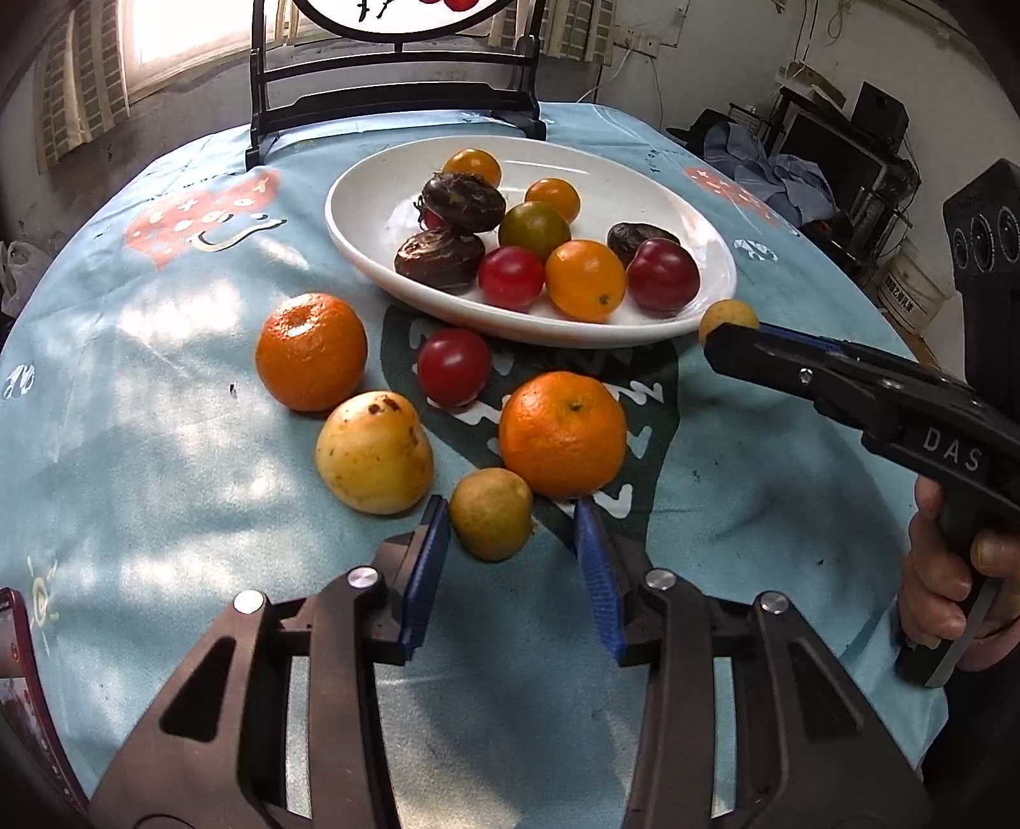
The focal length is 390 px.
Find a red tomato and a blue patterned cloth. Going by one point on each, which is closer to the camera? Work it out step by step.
Red tomato: pixel (511, 275), depth ≈ 16.6 cm
Blue patterned cloth: pixel (214, 476), depth ≈ 11.8 cm
Depths: 11.8 < 16.6
Closer: blue patterned cloth
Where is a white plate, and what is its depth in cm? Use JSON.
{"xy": [370, 205], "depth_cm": 21.4}
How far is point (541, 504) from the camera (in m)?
0.136
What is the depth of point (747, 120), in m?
0.968
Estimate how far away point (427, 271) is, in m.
0.168
